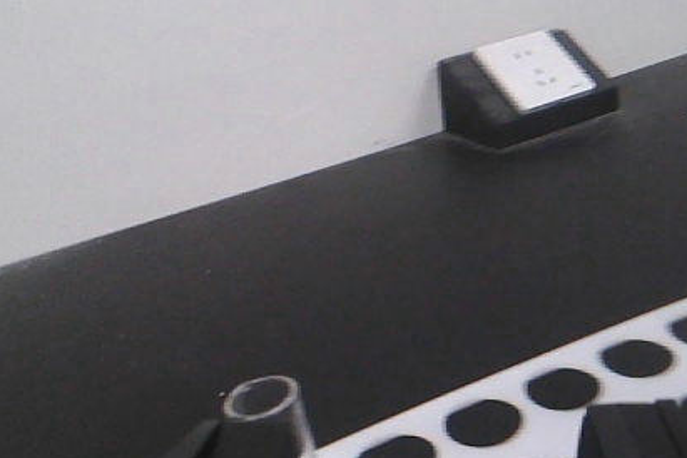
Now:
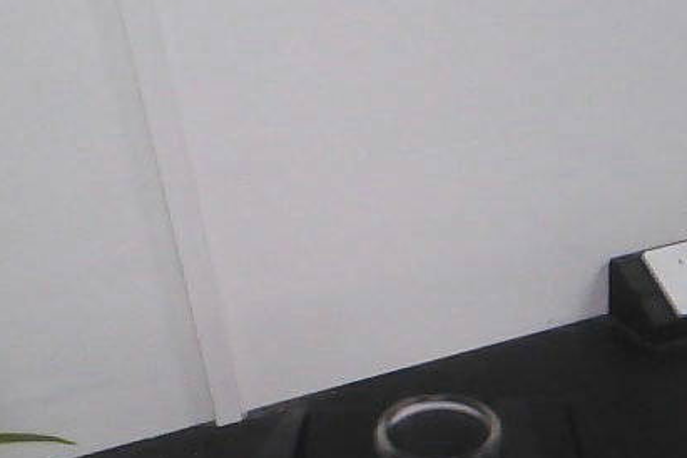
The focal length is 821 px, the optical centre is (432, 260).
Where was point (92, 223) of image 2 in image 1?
out of view
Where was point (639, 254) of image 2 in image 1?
[470, 53]
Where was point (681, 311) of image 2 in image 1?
[523, 106]
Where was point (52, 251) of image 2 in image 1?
out of view
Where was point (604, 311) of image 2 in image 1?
[440, 128]
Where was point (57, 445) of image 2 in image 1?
out of view
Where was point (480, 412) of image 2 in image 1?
on the gripper
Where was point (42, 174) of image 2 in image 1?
out of view
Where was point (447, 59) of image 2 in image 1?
out of view
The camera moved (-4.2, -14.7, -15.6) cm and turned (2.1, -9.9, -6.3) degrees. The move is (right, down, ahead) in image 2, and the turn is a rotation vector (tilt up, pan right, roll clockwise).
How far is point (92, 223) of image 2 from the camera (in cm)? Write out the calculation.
Same point in image 1: out of view, so can't triangulate
Depth by eye ≈ 70.0 cm
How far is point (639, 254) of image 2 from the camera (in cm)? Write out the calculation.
Same point in image 1: (470, 53)
Lens distortion: small
Corrected for the turn = (470, 53) rotated by (-2.1, 9.9, 6.3) degrees = (635, 93)
Parallax in y = 93 − 254 = -161 px
Pixels from centre = 93 − 260 = -167 px
Depth = (focal length × move down − pixels from centre × move ahead) / parallax = (821 × (-14.7) − (-167) × (-15.6)) / (-161) = (-12068.7 − 2605.2) / (-161) = -14673.9 / (-161) = 91.1 cm
